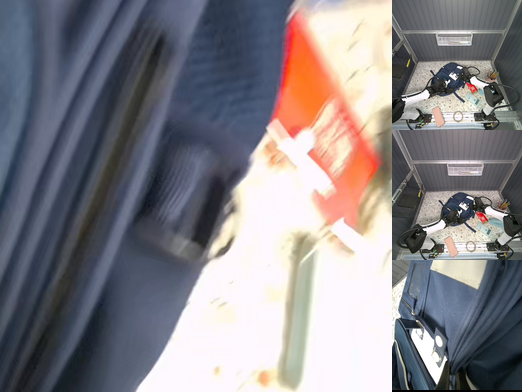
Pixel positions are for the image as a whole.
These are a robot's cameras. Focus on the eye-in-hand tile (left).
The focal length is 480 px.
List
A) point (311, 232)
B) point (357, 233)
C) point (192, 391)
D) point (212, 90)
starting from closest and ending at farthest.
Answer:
point (212, 90) < point (192, 391) < point (311, 232) < point (357, 233)

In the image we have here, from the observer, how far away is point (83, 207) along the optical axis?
11.7 centimetres

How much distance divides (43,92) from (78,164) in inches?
0.76

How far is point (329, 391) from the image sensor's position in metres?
0.27

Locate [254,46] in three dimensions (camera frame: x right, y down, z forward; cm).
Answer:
(1.8, -4.0, 14.6)

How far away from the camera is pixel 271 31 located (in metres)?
0.15

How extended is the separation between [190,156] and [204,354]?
10.6 cm

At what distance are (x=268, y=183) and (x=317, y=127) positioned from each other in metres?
0.05

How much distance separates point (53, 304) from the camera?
0.12m

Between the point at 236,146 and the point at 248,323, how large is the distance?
0.377 ft

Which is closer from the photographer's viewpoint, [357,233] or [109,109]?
[109,109]

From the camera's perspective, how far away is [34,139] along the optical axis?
10.2cm

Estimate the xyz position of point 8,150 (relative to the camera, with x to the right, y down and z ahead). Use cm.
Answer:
(-3.6, -0.7, 9.8)

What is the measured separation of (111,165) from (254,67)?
2.19 inches

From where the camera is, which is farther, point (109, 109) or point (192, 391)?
point (192, 391)

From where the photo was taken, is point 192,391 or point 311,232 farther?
point 311,232

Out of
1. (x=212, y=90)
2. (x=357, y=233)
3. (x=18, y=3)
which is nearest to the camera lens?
(x=18, y=3)

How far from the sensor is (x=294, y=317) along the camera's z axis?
0.830ft

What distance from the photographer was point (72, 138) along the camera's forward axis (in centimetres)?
11.1

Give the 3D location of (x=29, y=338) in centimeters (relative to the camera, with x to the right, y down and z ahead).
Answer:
(-3.9, 3.2, 11.2)

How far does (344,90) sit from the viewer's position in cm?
33.6

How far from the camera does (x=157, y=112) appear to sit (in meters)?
0.12

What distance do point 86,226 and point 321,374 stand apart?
0.19 m
